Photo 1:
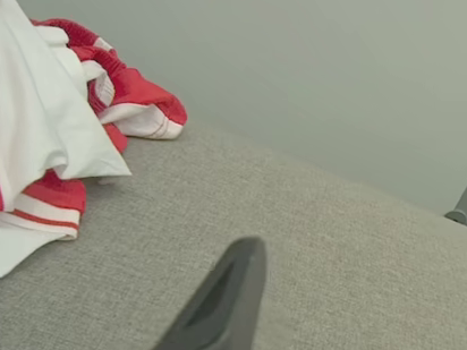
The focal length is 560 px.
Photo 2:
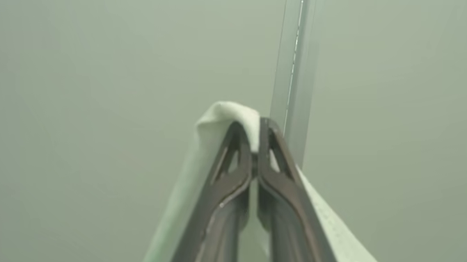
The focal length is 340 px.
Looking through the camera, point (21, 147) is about 34.1 cm away.
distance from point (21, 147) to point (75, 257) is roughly 12.7 cm
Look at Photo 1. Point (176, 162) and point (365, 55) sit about 33.8 cm from each other.
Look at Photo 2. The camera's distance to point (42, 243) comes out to 34.9 cm.
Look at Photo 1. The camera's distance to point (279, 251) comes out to 33.5 cm.
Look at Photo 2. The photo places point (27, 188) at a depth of 34.3 cm.
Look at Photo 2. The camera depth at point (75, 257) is 36.2 cm.
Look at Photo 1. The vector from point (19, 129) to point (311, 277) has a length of 16.8 cm.
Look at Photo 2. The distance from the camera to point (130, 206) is 38.1 cm.
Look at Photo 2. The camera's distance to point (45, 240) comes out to 35.0 cm.
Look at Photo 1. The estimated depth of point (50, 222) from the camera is 29.5 cm.
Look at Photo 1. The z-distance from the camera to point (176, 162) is 39.4 cm.
